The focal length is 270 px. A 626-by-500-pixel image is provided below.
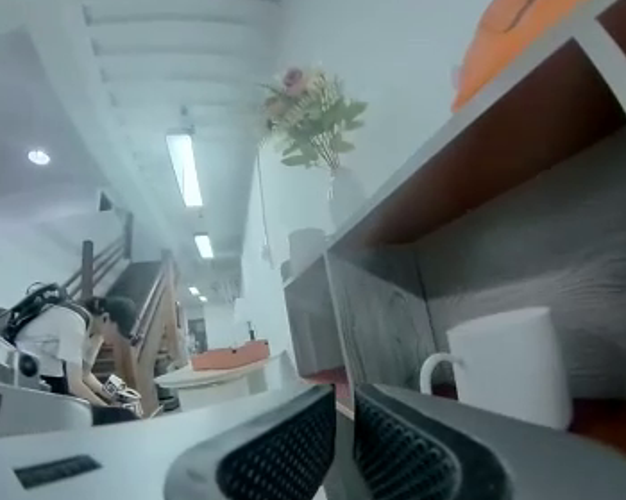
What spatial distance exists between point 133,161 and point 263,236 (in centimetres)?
187.4

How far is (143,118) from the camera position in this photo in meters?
2.12

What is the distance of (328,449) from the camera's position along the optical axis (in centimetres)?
9.2

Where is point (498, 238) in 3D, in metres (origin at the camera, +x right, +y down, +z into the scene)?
(0.185, -0.013, 0.234)

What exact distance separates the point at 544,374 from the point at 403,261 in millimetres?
245

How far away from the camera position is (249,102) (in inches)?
85.70

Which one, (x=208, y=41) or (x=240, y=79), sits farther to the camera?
(x=240, y=79)

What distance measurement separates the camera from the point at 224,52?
1672 millimetres

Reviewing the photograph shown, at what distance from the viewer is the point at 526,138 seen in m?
0.13

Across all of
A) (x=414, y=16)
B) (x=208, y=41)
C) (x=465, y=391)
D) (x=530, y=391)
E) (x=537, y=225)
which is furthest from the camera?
(x=208, y=41)

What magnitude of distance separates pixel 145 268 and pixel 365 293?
14.917ft

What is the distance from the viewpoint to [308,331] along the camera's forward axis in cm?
60.4

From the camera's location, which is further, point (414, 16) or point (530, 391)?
point (414, 16)

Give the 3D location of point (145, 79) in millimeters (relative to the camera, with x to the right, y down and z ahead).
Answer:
(-1309, -1294, 1746)

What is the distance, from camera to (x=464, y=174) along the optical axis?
17.4 centimetres

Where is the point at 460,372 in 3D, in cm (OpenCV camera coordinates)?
(10.6, 9.0, 16.8)

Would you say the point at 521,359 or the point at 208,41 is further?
the point at 208,41

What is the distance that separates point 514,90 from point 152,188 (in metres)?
3.78

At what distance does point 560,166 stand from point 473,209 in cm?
10.4

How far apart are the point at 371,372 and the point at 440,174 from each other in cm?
24.5

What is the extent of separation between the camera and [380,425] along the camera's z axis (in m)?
0.08

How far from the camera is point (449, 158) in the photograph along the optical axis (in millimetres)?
150

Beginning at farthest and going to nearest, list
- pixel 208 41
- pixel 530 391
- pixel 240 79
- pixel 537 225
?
pixel 240 79, pixel 208 41, pixel 537 225, pixel 530 391
